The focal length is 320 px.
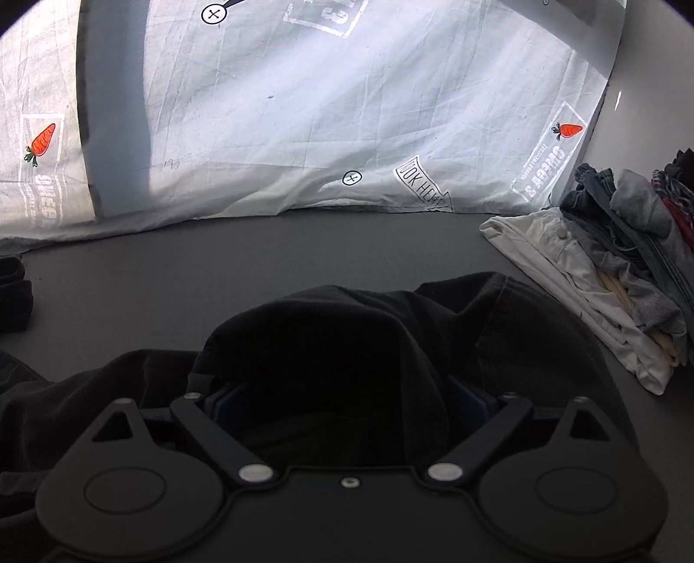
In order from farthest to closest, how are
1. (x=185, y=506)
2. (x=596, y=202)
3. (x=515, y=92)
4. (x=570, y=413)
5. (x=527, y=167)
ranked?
(x=527, y=167) > (x=515, y=92) > (x=596, y=202) > (x=570, y=413) > (x=185, y=506)

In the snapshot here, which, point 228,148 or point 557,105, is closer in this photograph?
point 228,148

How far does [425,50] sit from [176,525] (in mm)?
475

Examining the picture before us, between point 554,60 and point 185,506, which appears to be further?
point 554,60

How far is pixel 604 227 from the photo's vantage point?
31.4 centimetres

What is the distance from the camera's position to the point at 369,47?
298 mm

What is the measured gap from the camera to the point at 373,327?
12.3cm

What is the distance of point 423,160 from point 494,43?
224mm

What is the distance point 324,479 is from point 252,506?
0.049 ft

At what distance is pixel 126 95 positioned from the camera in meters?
0.24

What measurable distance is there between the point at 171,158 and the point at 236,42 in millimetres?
159

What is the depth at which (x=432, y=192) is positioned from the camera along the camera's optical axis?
478 mm

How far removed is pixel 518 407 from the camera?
0.08m

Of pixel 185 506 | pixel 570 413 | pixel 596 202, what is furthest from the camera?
pixel 596 202

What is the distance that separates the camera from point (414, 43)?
0.30 meters

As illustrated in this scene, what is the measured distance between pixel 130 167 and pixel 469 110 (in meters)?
0.47

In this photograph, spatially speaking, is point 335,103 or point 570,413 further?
point 335,103

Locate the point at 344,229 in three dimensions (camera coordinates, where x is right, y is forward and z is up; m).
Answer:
(-0.010, 0.396, 0.092)

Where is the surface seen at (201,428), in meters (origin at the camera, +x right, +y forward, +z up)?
(-0.038, 0.071, -0.032)

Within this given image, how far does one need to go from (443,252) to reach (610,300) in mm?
232

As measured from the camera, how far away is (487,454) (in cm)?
6.1

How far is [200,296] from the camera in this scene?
0.907 ft

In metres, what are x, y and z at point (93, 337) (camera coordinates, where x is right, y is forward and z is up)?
(-0.228, 0.216, -0.030)
